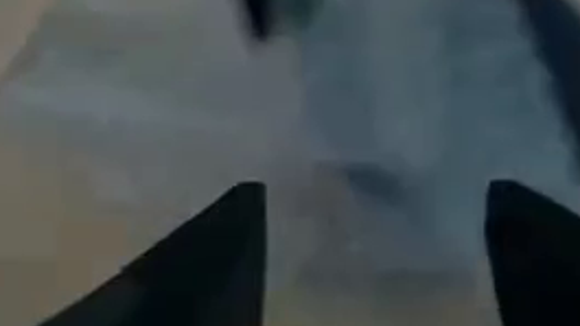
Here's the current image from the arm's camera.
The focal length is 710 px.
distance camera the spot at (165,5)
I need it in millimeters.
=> 326 mm
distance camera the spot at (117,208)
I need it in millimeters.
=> 287 mm
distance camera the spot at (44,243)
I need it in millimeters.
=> 282 mm
